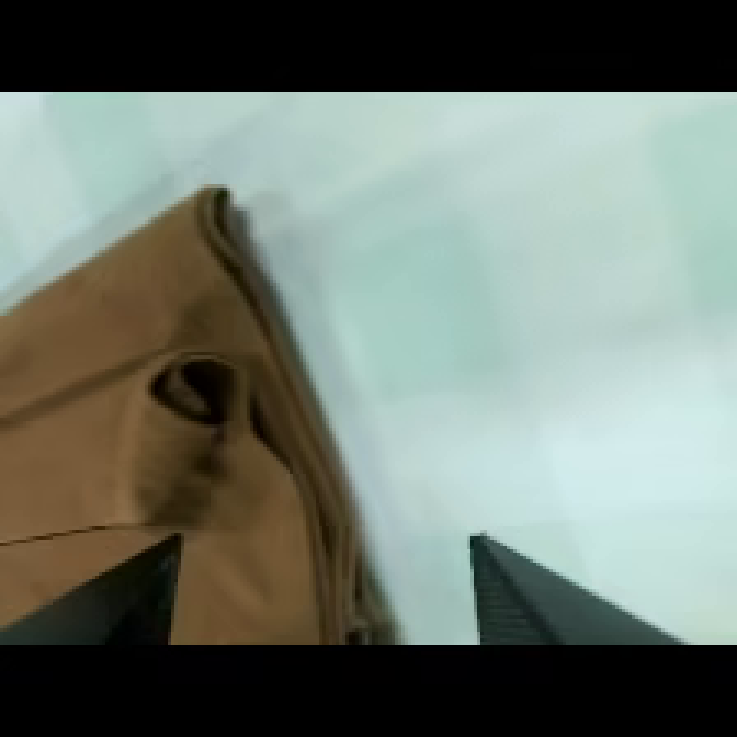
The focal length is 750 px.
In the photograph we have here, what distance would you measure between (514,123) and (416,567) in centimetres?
12.7

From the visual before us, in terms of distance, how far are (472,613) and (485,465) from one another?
0.162 feet

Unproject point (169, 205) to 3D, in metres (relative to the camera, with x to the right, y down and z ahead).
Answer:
(-0.045, -0.061, 0.225)

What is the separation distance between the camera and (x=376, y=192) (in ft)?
0.62

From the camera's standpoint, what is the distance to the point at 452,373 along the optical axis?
19.8 cm

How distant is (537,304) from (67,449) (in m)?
0.17

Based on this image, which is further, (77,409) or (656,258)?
(77,409)

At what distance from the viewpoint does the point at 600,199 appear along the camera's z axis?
0.536 ft

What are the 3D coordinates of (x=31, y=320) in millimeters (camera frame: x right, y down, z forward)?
(-95, -29, 249)

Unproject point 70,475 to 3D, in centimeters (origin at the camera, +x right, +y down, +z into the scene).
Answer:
(-8.8, 2.3, 26.6)

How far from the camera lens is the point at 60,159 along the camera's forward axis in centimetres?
24.2

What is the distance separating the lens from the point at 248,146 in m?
0.20

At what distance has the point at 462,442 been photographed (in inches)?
8.00

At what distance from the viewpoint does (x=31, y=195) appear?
25.5 cm

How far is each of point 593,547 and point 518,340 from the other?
0.06 meters

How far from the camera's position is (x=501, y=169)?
6.78 inches

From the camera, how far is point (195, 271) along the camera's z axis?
0.21 m

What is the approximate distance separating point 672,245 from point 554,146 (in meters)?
0.03

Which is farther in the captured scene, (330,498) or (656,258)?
(330,498)

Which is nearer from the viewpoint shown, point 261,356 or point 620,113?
point 620,113

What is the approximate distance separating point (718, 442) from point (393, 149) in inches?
3.99
